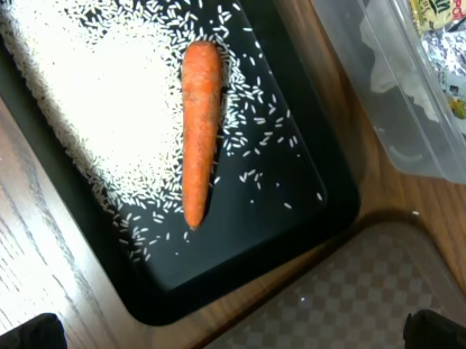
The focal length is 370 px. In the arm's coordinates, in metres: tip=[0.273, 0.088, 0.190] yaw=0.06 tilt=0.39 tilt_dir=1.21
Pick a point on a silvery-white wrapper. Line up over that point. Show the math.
Silvery-white wrapper: at (456, 39)
Spot straight below the gripper: (190, 221)
Error right in the picture ≈ 0.193 m
Error up in the picture ≈ 0.138 m
Picture right, in the arm's axes = (cos(yaw), sin(yaw)) = (cos(0.06), sin(0.06)) = (0.998, 0.060)
Picture up, in the arm's axes = (-sin(yaw), cos(yaw)) = (-0.060, 0.998)
Move = error right × picture right + error up × picture up = 0.193 × (0.998, 0.060) + 0.138 × (-0.060, 0.998) = (0.184, 0.149) m
Target = tip + move = (0.273, 0.088) + (0.184, 0.149) = (0.457, 0.237) m
Length of the move = √(0.184² + 0.149²) = 0.237 m
Lined up already (within 0.02 m)? 0.237 ≥ 0.02, so no
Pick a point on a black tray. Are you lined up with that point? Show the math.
Black tray: at (250, 235)
Spot straight below the gripper: (190, 221)
Error right in the picture ≈ 0.047 m
Error up in the picture ≈ -0.013 m
Picture right, in the arm's axes = (cos(yaw), sin(yaw)) = (cos(0.06), sin(0.06)) = (0.998, 0.060)
Picture up, in the arm's axes = (-sin(yaw), cos(yaw)) = (-0.060, 0.998)
Move = error right × picture right + error up × picture up = 0.047 × (0.998, 0.060) + (-0.013) × (-0.060, 0.998) = (0.048, -0.010) m
Target = tip + move = (0.273, 0.088) + (0.048, -0.010) = (0.321, 0.078) m
Length of the move = √(0.048² + (-0.010)²) = 0.049 m
Lined up (within 0.02 m)? 0.049 ≥ 0.02, so no
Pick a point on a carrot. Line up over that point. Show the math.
Carrot: at (201, 62)
Spot straight below the gripper: (190, 221)
Error right in the picture ≈ 0.006 m
Error up in the picture ≈ 0.113 m
Picture right, in the arm's axes = (cos(yaw), sin(yaw)) = (cos(0.06), sin(0.06)) = (0.998, 0.060)
Picture up, in the arm's axes = (-sin(yaw), cos(yaw)) = (-0.060, 0.998)
Move = error right × picture right + error up × picture up = 0.006 × (0.998, 0.060) + 0.113 × (-0.060, 0.998) = (-0.001, 0.113) m
Target = tip + move = (0.273, 0.088) + (-0.001, 0.113) = (0.272, 0.201) m
Length of the move = √((-0.001)² + 0.113²) = 0.113 m
Lined up already (within 0.02 m)? 0.113 ≥ 0.02, so no
